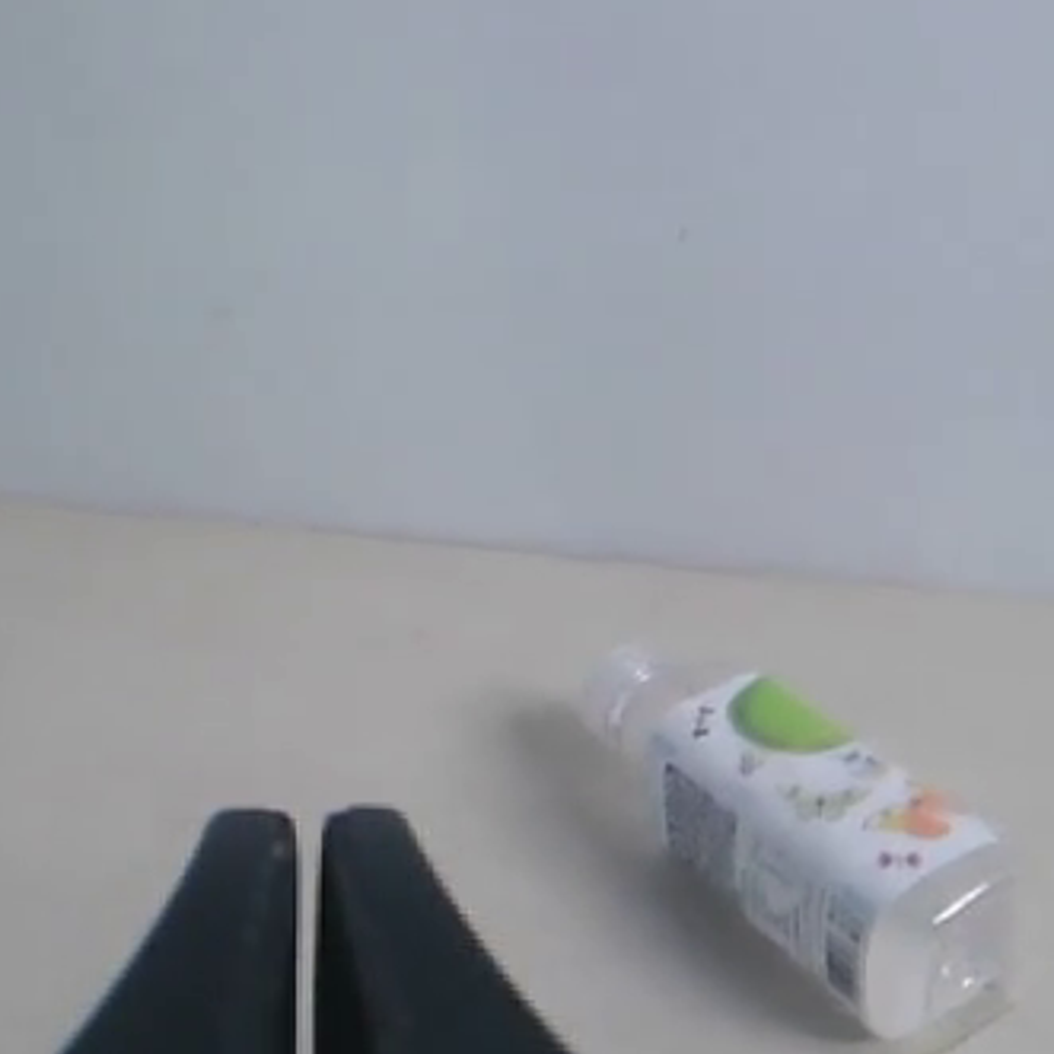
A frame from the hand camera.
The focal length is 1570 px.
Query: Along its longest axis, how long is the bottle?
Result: Looks like 17.5 centimetres.
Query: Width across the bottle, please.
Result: I'd put it at 7.1 centimetres.
